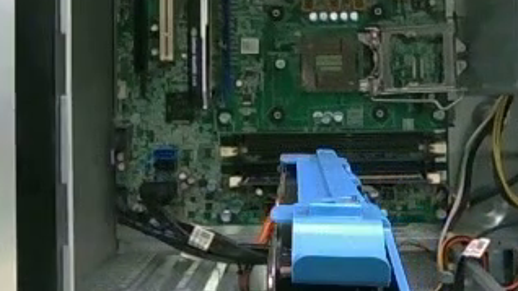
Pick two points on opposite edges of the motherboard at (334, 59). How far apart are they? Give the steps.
True span ≈ 24.5 cm
Edge pixels: (116, 59), (456, 59)
Span in pixels = 456 − 116 = 340 px
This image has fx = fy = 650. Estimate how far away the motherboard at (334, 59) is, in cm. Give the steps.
Distance = focal length × true span / span in pixels = 650 × 24.5 / 340 = 46.8 cm
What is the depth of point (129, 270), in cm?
41.8
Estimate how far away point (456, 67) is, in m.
0.444
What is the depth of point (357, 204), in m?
0.143
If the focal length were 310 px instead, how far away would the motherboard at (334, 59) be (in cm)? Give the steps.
Distance = focal length × true span / span in pixels = 310 × 24.5 / 340 = 22.3 cm
